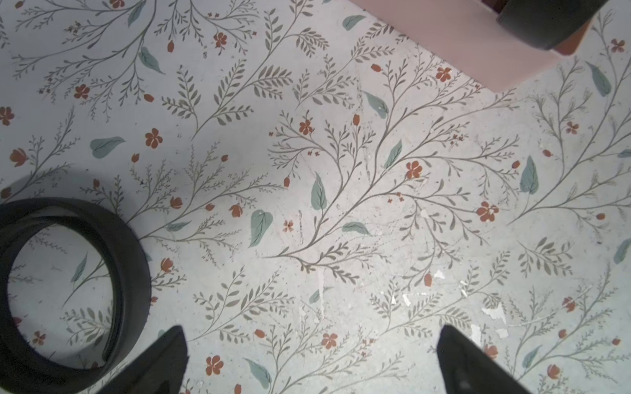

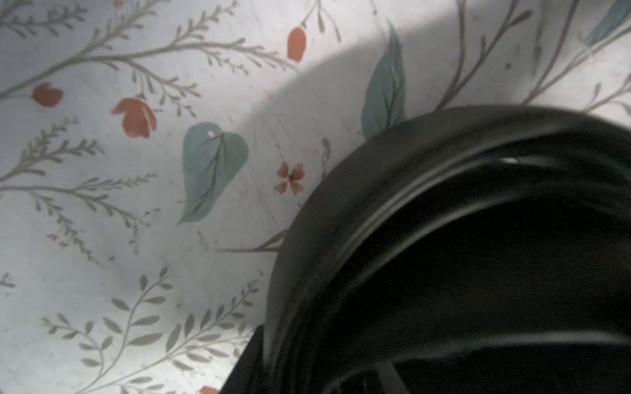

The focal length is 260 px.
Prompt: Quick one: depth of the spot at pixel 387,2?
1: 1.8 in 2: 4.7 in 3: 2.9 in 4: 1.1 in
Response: 3

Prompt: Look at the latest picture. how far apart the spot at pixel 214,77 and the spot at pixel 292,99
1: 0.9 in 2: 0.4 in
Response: 1

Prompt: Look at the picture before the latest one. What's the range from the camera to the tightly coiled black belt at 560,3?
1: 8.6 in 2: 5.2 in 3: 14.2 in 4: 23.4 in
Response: 2

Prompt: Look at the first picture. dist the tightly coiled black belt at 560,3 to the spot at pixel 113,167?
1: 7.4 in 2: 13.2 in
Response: 2

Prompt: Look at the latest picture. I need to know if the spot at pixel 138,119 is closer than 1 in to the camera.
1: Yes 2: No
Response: 2

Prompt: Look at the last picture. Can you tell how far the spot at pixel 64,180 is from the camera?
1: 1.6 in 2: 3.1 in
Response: 2

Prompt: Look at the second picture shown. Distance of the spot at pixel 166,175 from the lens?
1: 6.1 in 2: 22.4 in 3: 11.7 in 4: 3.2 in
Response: 4

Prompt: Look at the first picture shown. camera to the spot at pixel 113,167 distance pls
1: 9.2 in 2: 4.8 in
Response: 1

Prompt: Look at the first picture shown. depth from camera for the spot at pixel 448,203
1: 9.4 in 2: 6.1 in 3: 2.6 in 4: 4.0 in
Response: 1

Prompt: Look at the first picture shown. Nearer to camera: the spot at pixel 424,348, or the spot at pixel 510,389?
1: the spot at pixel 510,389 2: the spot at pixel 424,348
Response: 1

